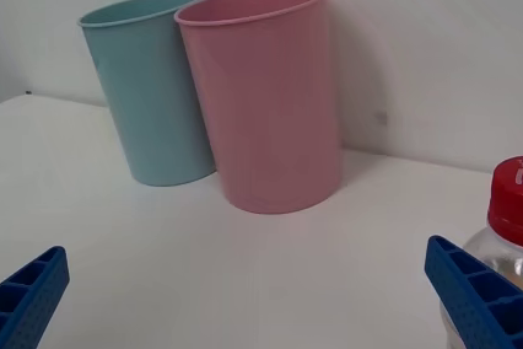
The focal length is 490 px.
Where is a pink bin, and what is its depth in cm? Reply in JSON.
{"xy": [264, 81], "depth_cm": 46.4}
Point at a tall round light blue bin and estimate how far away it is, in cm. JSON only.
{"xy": [144, 70], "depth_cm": 55.6}
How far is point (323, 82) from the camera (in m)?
0.497
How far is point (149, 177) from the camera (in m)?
0.623
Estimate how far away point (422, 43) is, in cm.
51.5
